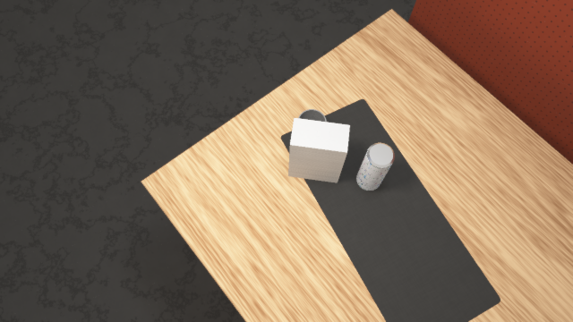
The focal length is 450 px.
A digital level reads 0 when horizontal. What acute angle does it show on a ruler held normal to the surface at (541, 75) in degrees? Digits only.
0
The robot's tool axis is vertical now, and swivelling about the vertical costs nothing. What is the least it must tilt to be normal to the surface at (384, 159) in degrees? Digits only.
1
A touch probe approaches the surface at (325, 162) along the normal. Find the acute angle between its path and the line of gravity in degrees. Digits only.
90
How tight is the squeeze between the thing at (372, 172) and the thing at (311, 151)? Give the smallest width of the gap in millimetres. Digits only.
40
